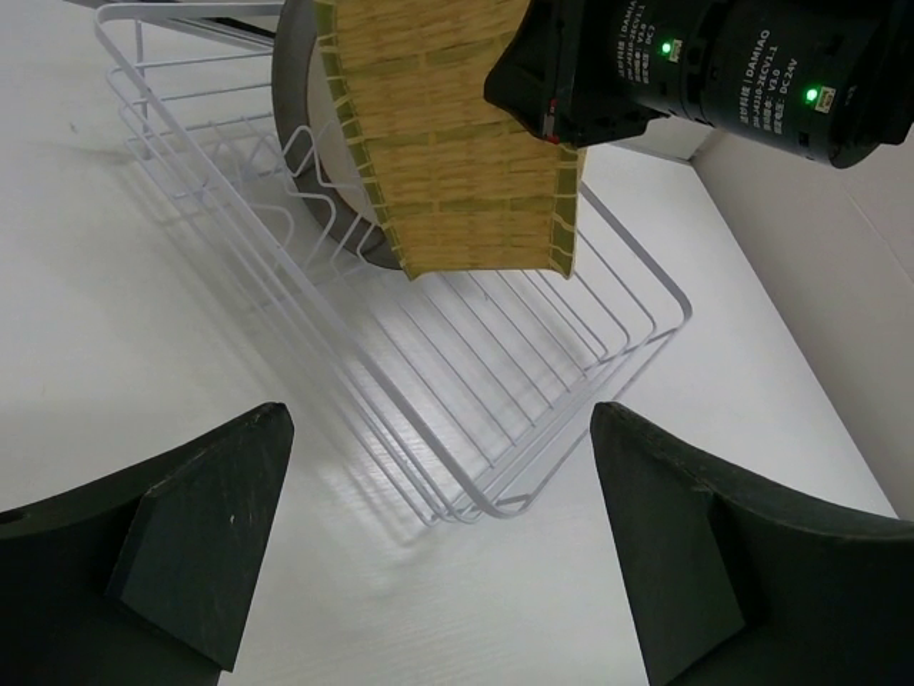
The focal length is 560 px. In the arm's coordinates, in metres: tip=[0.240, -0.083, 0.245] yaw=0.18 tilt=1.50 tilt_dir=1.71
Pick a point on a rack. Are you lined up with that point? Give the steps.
Rack: at (464, 379)
Where the gripper would land, going straight down: (264, 586)
Error right in the image ≈ 0.135 m
Error up in the image ≈ 0.180 m
Image right, in the arm's axes = (cos(yaw), sin(yaw)) = (cos(0.18), sin(0.18)) = (0.984, 0.179)
Image up, in the arm's axes = (-sin(yaw), cos(yaw)) = (-0.179, 0.984)
Move = error right × image right + error up × image up = 0.135 × (0.984, 0.179) + 0.180 × (-0.179, 0.984) = (0.101, 0.201) m
Goal = tip + move = (0.240, -0.083) + (0.101, 0.201) = (0.341, 0.118) m
Length of the move = √(0.101² + 0.201²) = 0.225 m
Lined up (within 0.02 m)? 0.225 ≥ 0.02, so no
